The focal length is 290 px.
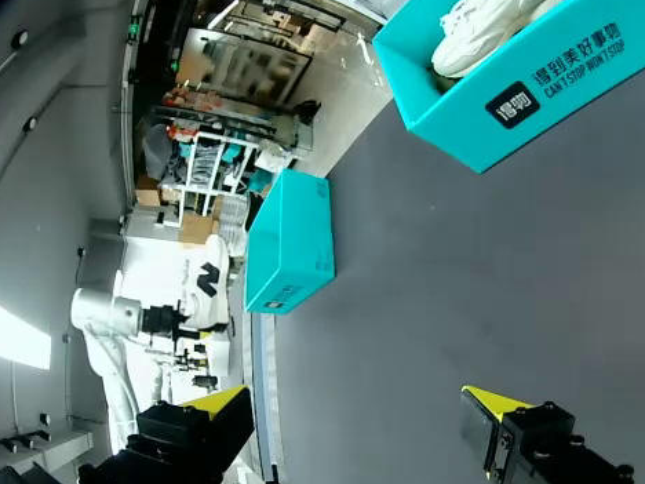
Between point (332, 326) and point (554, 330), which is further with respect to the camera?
point (332, 326)

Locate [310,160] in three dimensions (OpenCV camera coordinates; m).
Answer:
(-0.152, -0.969, 3.359)

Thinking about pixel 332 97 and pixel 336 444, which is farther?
pixel 332 97

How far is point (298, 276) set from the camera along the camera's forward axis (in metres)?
0.670

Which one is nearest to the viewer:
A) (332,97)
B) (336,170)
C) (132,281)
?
(336,170)

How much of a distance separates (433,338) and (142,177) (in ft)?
16.923

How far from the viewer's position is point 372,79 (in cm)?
243.1

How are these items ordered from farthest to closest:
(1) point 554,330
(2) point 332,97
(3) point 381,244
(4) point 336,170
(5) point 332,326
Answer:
(2) point 332,97
(4) point 336,170
(5) point 332,326
(3) point 381,244
(1) point 554,330

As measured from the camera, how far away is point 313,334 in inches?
29.02

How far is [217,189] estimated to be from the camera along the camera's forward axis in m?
4.112

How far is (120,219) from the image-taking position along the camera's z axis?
442.5 cm

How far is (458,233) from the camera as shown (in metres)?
0.381

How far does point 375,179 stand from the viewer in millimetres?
606

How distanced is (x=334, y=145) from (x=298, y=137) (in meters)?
0.751

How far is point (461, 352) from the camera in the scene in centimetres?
33.1

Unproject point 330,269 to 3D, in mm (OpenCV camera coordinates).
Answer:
(18, 65, 686)

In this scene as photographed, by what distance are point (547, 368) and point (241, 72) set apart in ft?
18.927

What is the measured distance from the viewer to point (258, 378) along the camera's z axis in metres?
1.267

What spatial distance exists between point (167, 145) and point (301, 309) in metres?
3.200

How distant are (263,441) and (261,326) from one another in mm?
584

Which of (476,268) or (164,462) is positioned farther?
(476,268)

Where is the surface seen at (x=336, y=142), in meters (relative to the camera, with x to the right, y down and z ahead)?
(0.125, -1.003, 2.800)

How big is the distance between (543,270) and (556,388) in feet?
0.436
